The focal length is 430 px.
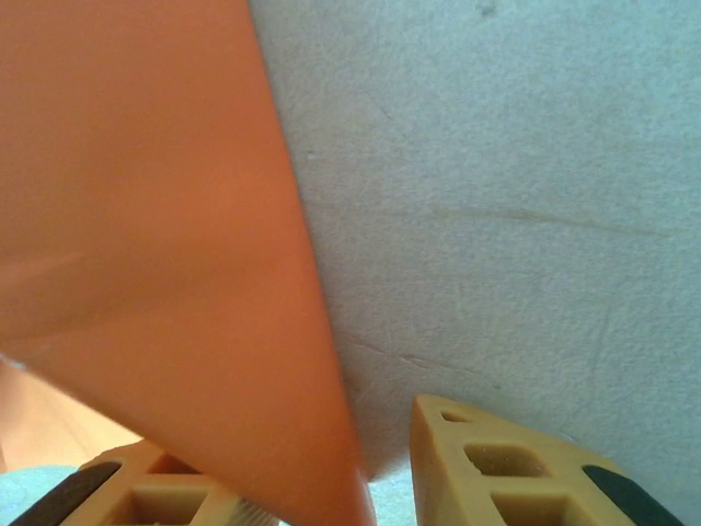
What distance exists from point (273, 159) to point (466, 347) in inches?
2.16

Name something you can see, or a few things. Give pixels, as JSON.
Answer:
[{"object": "paper", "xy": [144, 219]}]

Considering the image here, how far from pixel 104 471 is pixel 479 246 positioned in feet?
0.23

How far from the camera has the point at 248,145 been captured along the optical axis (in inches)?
3.30

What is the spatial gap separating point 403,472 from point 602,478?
0.05m

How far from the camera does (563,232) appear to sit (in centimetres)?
7.5

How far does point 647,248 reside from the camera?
0.07m

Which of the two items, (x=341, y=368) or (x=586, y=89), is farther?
(x=341, y=368)

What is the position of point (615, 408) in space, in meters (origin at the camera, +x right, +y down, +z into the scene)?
(0.048, 0.027, 0.077)

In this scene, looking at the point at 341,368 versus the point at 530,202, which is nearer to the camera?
the point at 530,202

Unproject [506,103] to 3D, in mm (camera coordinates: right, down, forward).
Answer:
(27, -27, 74)

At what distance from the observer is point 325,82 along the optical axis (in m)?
0.09

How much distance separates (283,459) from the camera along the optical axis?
0.08 metres

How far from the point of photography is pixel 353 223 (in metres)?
0.09

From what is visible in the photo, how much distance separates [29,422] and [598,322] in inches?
7.23

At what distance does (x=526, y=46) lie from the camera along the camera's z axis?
71 millimetres

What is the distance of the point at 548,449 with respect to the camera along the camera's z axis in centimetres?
6.8
